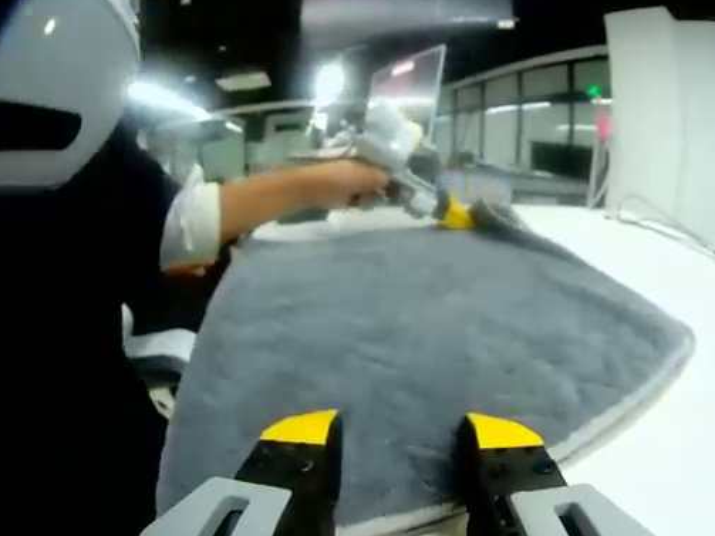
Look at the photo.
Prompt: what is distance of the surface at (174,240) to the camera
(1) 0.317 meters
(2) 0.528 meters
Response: 1

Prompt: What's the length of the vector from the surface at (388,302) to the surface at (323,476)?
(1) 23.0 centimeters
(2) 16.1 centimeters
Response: 2

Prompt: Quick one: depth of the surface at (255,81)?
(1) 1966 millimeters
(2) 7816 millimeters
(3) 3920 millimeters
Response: 3

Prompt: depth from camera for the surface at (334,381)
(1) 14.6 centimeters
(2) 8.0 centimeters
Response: 1

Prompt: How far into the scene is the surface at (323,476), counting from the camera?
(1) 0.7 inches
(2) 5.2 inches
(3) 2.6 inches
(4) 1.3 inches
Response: 3

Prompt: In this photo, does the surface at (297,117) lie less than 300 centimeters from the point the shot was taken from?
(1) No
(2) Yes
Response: 1

